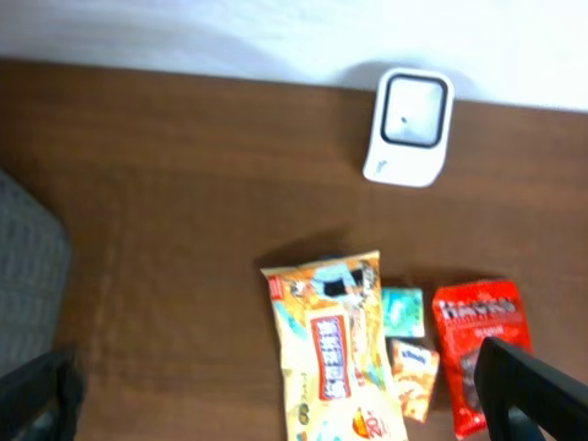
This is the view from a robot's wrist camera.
**Is the red bag at [477, 308] on the gripper's right or left side?**
Right

**How far must the arm move sideways so the gripper is aligned with the yellow bag at [341, 403]?**
0.058 meters to the right

**For alignment with the yellow bag at [341, 403], how much vertical motion in the tool frame does the gripper need?**
0.277 meters down

**the depth at the red bag at [477, 308]?**
0.453 meters

